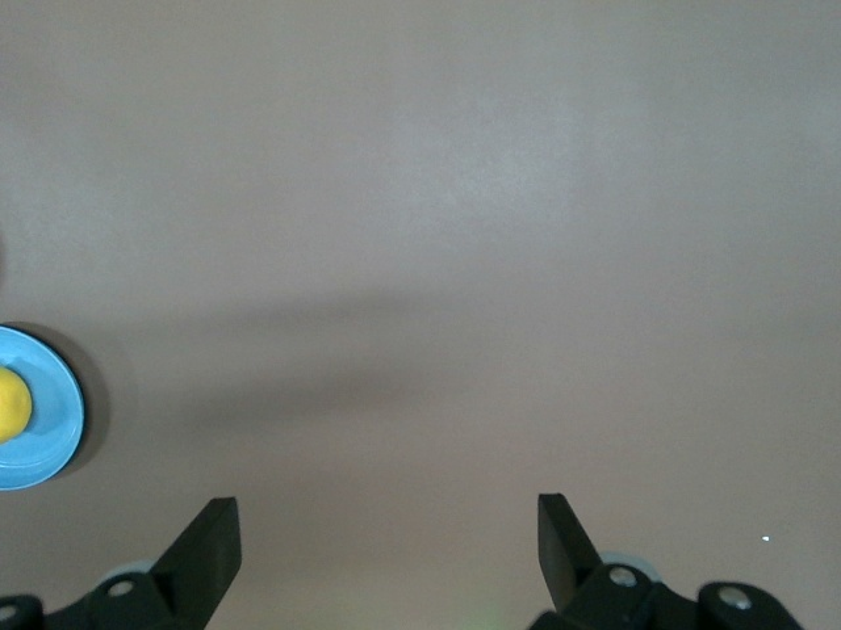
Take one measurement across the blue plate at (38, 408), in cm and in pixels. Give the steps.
Real size ≈ 16.6 cm
Edges: (42, 341), (42, 481)
Size in the image = 481 − 341 = 140 px
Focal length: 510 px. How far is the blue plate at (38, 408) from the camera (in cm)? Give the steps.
Distance from the camera = focal length × real size ÷ size in the image = 510 × 16.6 ÷ 140 = 60.5 cm
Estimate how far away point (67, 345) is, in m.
0.588
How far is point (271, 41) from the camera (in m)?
0.534
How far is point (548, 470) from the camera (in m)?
0.620
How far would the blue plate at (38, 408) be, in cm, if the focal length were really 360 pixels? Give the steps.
Distance from the camera = focal length × real size ÷ size in the image = 360 × 16.6 ÷ 140 = 42.7 cm
